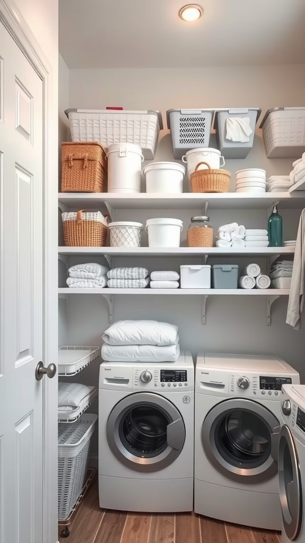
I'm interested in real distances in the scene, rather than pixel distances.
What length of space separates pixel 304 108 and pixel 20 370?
2.19m

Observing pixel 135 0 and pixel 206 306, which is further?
pixel 206 306

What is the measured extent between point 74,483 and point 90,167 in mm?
1822

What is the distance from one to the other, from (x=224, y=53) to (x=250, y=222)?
1.13 m

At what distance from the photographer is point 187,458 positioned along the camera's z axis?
2156mm

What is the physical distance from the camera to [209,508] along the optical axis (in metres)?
2.13

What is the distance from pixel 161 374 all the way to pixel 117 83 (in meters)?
2.03

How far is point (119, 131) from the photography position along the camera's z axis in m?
2.42

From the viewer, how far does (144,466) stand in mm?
2156

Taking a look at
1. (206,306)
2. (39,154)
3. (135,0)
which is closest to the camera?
(39,154)

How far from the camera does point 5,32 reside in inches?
47.7

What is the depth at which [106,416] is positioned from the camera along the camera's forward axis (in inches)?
86.3

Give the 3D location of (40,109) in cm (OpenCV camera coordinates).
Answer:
(-45, -65, 152)

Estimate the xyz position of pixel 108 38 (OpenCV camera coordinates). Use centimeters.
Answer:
(-27, -144, 235)

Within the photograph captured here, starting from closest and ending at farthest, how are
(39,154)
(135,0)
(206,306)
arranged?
(39,154), (135,0), (206,306)

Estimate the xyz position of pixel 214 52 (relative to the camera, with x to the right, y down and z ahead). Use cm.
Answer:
(41, -144, 250)

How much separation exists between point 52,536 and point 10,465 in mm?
641

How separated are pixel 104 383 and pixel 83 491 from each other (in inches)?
29.6

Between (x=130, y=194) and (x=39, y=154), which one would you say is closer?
(x=39, y=154)

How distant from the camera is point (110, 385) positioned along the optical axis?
2.21 m

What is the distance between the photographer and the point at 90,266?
2.34 meters

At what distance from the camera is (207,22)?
7.16ft

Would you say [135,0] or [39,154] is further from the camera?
[135,0]
